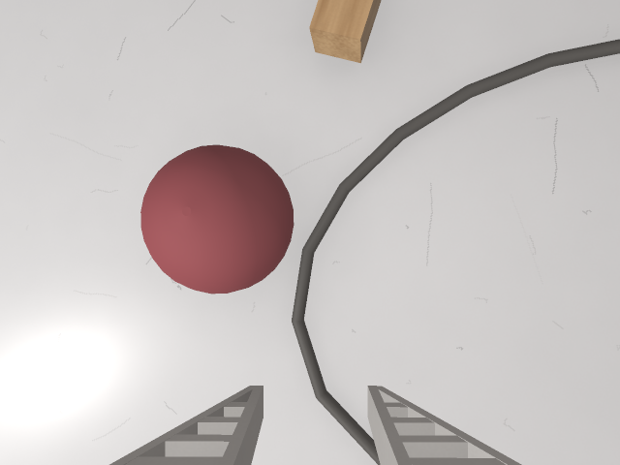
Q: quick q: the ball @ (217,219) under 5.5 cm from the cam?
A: no
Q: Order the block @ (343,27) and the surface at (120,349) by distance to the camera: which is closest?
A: block @ (343,27)
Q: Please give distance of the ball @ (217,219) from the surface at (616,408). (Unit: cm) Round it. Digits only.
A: 17
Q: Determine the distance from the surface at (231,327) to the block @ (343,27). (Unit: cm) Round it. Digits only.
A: 14
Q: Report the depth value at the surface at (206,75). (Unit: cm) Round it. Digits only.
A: 18
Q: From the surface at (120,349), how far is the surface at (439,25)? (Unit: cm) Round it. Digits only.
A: 21
